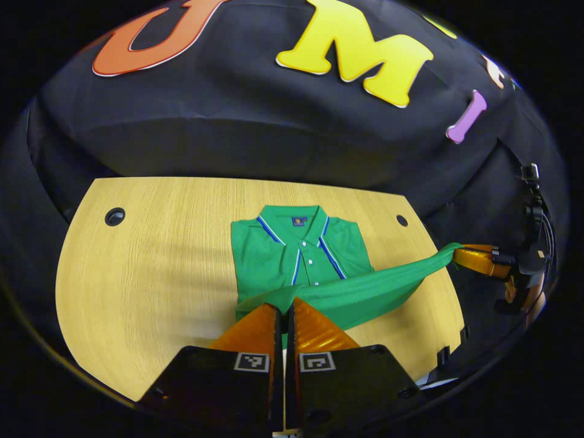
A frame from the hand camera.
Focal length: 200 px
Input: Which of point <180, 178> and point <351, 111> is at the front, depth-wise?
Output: point <351, 111>
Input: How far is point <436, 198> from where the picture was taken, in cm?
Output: 72.8 centimetres
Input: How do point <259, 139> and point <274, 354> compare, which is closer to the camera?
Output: point <274, 354>
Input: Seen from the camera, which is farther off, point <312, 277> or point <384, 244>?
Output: point <384, 244>
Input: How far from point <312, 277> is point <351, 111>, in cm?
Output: 42.2 centimetres
